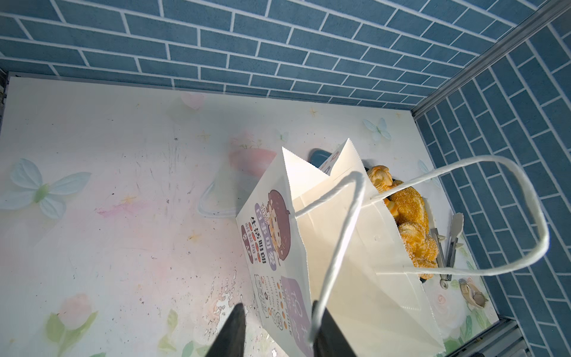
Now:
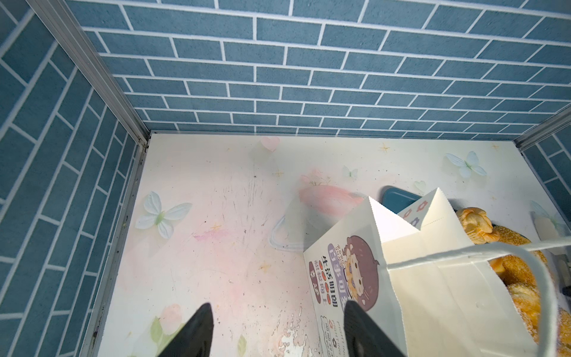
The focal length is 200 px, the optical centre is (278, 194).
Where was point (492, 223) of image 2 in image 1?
[393, 178]
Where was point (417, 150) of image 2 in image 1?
[341, 115]
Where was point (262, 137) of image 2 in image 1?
[182, 92]
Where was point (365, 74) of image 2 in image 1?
[291, 27]
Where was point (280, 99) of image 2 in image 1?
[199, 45]
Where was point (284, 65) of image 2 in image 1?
[198, 0]
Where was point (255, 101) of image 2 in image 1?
[167, 44]
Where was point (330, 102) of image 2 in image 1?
[257, 56]
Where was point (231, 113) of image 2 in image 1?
[136, 58]
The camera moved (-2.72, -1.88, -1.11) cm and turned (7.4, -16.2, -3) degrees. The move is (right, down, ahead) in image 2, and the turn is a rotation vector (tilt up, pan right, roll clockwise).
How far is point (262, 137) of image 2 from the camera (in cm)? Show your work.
Same point in image 1: (182, 92)
Lens distortion: small, but non-square pixels can throw off triangulation
Depth by eye ≈ 55.5 cm
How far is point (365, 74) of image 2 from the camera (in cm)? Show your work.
Same point in image 1: (291, 27)
Lens distortion: small, but non-square pixels can throw off triangulation
Depth by eye ≈ 44.3 cm
